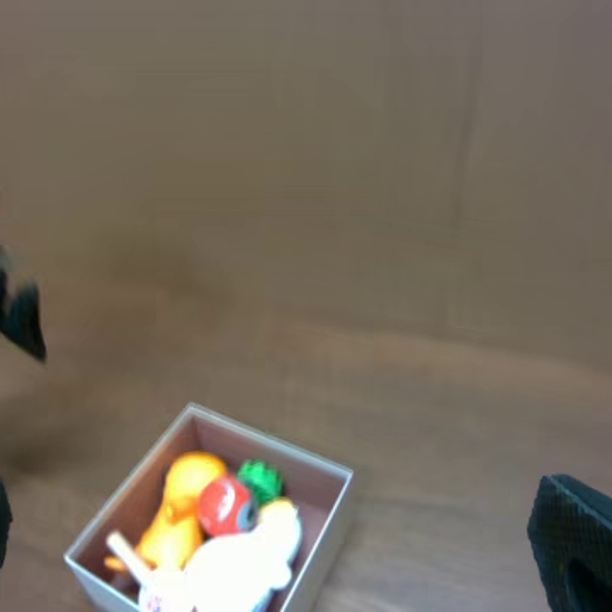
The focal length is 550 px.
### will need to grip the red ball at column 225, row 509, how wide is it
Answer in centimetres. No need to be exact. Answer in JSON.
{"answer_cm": 5}

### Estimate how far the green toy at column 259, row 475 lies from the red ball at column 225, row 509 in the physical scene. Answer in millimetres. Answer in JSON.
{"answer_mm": 70}

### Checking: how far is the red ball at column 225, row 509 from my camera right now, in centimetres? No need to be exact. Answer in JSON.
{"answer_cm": 51}

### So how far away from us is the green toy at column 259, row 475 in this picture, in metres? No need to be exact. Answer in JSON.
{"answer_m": 0.57}

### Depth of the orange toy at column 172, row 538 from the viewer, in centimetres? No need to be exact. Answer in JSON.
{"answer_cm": 51}

